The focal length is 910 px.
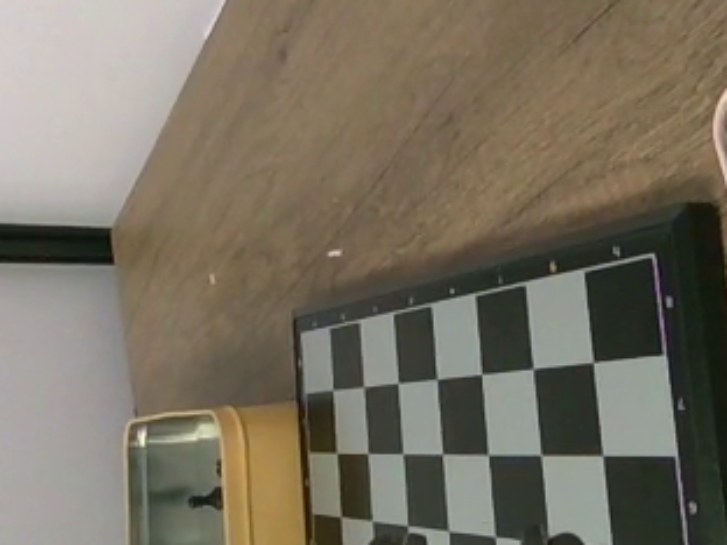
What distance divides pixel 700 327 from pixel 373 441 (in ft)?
0.659

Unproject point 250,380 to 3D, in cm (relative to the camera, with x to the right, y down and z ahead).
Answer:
(-7.2, 7.0, 60.3)

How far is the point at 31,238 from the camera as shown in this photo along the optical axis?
912 millimetres

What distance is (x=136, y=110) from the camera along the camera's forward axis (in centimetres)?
78.9

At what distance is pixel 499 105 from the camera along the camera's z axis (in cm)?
38.0

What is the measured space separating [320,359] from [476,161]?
0.148 metres

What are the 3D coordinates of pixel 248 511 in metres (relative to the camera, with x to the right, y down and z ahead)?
(-0.059, 0.125, 0.485)

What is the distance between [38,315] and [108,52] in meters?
0.301

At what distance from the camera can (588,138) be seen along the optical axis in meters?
0.333

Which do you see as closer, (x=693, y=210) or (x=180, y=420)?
(x=693, y=210)

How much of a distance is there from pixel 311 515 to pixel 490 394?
173 mm

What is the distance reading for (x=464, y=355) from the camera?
370 millimetres

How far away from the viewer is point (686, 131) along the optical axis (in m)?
0.293

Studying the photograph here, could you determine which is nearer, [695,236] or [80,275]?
[695,236]

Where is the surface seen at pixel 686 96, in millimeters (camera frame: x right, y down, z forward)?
(108, -59, 293)

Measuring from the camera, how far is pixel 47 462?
83.6 centimetres

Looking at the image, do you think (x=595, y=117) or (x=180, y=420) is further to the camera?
(x=180, y=420)

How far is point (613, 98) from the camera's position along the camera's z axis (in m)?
0.321

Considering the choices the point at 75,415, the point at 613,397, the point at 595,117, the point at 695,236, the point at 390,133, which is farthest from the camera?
the point at 75,415

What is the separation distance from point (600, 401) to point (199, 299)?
434mm

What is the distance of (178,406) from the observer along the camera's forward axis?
72.5cm

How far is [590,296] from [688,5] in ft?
0.339

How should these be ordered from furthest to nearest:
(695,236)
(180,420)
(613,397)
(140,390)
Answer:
(140,390), (180,420), (613,397), (695,236)
